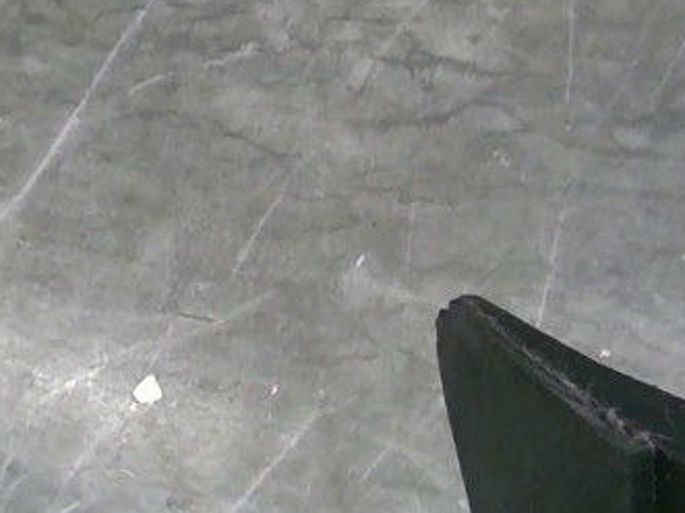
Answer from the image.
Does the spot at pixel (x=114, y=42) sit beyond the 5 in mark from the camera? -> yep
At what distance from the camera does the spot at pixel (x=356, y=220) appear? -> 28.8 cm.
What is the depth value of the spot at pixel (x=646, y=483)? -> Close to 8.4 cm.
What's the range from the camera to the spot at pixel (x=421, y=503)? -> 29.2 cm from the camera.
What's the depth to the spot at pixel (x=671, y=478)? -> About 8.0 cm.
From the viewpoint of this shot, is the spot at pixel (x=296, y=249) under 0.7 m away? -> yep
